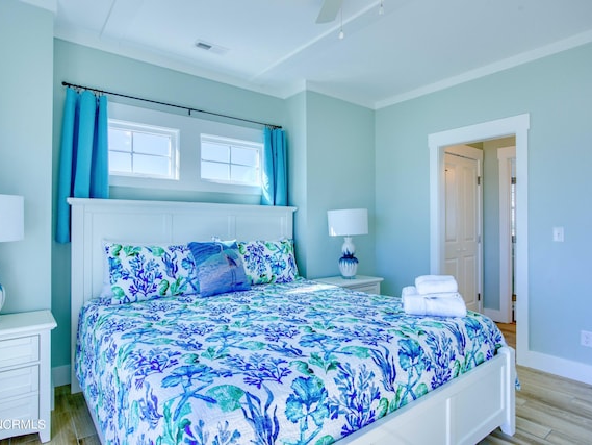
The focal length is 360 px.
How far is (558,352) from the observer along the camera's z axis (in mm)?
2912

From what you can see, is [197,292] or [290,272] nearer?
[197,292]

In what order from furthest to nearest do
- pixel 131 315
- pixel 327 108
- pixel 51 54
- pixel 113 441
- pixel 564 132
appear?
pixel 327 108 → pixel 564 132 → pixel 51 54 → pixel 131 315 → pixel 113 441

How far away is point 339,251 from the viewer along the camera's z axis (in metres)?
3.93

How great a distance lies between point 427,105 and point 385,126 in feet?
1.76

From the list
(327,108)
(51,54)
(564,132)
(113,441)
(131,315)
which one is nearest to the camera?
(113,441)

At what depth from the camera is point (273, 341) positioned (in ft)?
4.90

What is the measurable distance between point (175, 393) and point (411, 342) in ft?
3.24

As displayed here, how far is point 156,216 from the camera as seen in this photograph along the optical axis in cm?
286

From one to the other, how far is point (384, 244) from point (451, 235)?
2.51ft

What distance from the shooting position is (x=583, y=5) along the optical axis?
240 centimetres

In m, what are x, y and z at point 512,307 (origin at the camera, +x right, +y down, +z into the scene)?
(2.72, 1.07, 4.58)

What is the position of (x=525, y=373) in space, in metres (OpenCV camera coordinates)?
(1.85, 1.22, 2.94)

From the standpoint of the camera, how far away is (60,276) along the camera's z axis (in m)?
2.56

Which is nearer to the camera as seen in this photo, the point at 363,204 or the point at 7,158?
the point at 7,158

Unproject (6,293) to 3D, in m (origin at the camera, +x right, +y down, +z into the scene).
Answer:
(-1.80, 0.44, 2.16)

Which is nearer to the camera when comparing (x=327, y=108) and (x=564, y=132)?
(x=564, y=132)

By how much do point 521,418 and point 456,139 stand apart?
2422 millimetres

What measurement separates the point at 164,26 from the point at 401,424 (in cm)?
288

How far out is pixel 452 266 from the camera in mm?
4199

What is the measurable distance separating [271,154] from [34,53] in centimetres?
205

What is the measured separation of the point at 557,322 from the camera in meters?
2.93

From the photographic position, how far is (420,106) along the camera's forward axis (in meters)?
3.87
